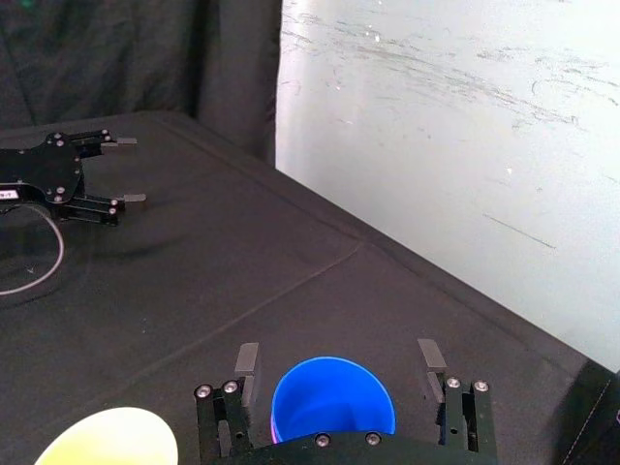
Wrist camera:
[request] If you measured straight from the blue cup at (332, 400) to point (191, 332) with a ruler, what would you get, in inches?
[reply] The direct distance between the blue cup at (332, 400) and point (191, 332) works out to 6.2 in.
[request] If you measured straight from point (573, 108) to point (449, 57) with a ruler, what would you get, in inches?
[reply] The direct distance between point (573, 108) and point (449, 57) works out to 8.1 in.
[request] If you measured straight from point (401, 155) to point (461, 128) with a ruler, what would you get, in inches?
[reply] The direct distance between point (401, 155) and point (461, 128) works out to 5.4 in.
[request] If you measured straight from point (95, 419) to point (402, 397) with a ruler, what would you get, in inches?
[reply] The direct distance between point (95, 419) and point (402, 397) works out to 8.7 in.
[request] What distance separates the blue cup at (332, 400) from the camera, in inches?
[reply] From the viewpoint of this photo, the blue cup at (332, 400) is 9.7 in away.
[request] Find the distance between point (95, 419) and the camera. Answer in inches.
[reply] The z-distance from the camera to point (95, 419) is 7.4 in.
